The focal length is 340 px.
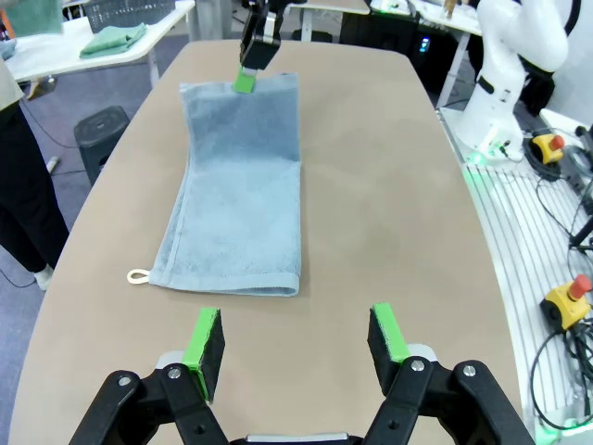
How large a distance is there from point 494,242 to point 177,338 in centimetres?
61.1

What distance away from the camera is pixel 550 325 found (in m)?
0.500

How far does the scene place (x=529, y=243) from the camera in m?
0.615

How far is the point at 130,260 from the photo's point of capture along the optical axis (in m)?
0.388

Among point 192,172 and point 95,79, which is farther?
point 95,79

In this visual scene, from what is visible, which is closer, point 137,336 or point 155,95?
point 137,336

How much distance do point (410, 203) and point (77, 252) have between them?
1.560 feet

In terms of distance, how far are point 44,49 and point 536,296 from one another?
5.531ft

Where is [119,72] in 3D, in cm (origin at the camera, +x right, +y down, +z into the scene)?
(-156.3, -139.1, 248.8)

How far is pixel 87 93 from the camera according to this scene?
7.567ft

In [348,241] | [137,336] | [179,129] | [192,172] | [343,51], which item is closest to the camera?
[137,336]

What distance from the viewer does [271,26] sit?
0.965 ft

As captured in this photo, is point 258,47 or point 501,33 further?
point 501,33

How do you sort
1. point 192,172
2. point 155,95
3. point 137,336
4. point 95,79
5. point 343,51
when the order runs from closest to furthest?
point 137,336
point 192,172
point 155,95
point 343,51
point 95,79

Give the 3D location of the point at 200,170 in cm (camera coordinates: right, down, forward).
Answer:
(-14.2, -8.8, 48.5)

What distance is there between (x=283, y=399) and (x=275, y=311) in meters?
0.098

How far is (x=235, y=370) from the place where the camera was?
31.9 cm

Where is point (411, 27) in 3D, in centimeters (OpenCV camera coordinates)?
(70.7, -122.4, 170.3)

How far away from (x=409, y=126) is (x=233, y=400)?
53.7 cm

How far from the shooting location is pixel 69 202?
1.604 m

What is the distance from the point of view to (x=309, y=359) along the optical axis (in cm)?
33.2

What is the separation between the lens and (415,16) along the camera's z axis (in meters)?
1.636

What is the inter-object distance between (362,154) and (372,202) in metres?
0.104
